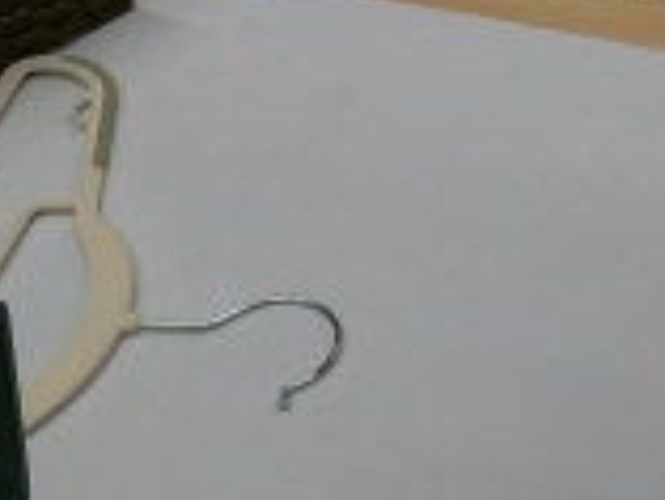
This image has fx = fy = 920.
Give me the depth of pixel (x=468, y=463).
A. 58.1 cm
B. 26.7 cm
B

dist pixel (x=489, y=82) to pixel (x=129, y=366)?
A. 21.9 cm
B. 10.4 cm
A

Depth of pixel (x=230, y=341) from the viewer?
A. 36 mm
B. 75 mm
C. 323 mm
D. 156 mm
C

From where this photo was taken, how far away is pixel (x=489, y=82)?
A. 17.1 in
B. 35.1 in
A

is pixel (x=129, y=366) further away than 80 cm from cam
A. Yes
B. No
B

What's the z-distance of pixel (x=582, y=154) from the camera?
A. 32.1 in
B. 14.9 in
B

